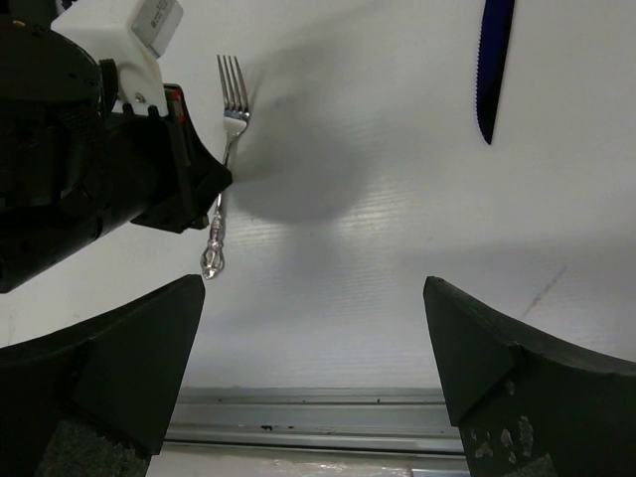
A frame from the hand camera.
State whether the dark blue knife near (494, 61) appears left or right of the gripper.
I'd say right.

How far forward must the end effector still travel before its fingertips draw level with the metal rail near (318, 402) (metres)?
0.030m forward.

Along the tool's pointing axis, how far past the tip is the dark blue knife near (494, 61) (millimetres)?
Close to 195mm.

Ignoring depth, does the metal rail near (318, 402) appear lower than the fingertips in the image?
Yes.

